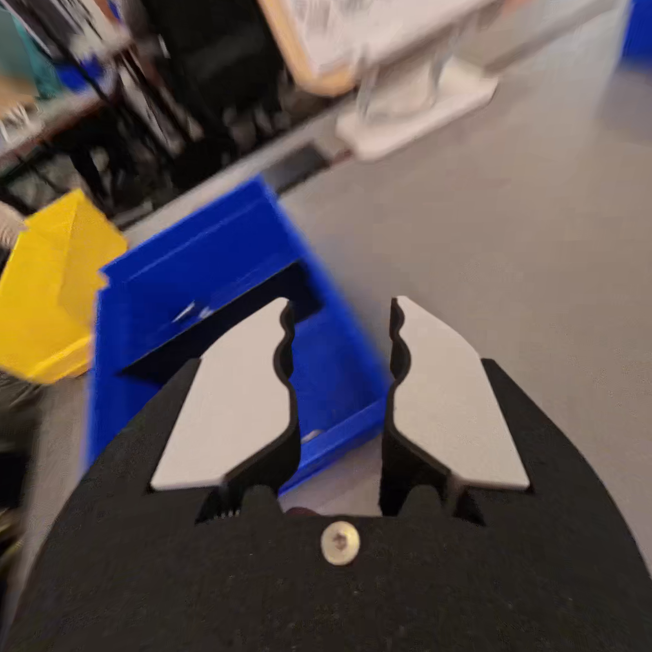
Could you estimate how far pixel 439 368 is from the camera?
0.087 metres

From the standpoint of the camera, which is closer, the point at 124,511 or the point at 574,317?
the point at 124,511

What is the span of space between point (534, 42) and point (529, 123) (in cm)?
22.5

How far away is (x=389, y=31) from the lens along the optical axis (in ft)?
1.154

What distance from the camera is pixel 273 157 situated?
0.586 metres

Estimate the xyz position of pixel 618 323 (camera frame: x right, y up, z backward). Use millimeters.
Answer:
(236, 2, -238)

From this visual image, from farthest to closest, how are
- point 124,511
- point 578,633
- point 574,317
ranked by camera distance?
point 574,317
point 124,511
point 578,633

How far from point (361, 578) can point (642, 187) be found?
0.428 m

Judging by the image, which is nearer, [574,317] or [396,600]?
[396,600]

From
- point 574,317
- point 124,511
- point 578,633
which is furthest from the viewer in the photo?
point 574,317

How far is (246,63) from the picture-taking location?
1.469 metres

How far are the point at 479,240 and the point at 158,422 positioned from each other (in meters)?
0.344

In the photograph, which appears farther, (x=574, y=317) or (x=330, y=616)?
(x=574, y=317)

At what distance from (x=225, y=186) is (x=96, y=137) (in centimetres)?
217.3

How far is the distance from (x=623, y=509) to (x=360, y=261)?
0.306 meters

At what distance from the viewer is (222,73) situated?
143.1cm

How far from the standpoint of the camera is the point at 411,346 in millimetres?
96

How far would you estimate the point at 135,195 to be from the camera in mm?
2471

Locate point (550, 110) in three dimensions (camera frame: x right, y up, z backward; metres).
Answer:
(0.295, 0.281, -0.391)

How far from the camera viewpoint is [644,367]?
0.218 m

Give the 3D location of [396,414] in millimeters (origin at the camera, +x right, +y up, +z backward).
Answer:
(17, -21, -74)

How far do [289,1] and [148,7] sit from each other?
136.8 cm

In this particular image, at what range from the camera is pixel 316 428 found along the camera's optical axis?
0.944 feet
